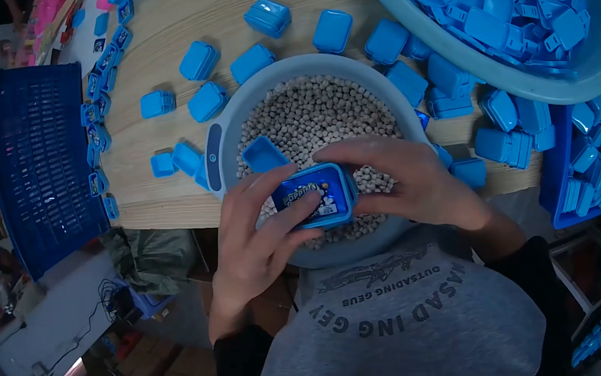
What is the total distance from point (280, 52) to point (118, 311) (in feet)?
5.704

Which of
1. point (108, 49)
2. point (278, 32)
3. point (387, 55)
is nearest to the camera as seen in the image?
point (387, 55)

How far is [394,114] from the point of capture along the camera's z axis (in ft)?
0.844

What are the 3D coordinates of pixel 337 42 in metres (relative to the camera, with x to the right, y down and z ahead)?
(0.046, -0.181, 0.261)

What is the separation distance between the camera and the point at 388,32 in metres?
0.237

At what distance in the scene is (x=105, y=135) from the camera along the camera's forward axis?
42.4 centimetres

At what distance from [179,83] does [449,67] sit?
0.411m

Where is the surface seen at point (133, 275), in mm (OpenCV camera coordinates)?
(-761, 408, 862)

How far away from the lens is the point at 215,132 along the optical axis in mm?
281

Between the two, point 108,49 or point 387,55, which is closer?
point 387,55

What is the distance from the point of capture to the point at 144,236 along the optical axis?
31.40 inches

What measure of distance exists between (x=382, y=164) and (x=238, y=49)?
0.301m

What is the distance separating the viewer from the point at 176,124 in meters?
0.386

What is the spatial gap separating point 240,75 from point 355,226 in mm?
256

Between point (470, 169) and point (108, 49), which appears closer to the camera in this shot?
point (470, 169)

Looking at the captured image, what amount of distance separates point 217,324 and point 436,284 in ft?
0.878

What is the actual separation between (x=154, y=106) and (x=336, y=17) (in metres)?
0.311

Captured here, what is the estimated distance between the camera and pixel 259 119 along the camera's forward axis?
0.309m

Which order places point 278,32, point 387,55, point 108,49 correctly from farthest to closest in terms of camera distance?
point 108,49 → point 278,32 → point 387,55

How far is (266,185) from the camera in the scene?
0.556 feet

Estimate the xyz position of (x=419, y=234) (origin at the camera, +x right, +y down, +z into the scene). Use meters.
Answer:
(0.139, 0.056, 0.259)

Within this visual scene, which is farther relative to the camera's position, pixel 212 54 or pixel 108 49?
pixel 108 49

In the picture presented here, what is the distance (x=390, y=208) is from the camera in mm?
181
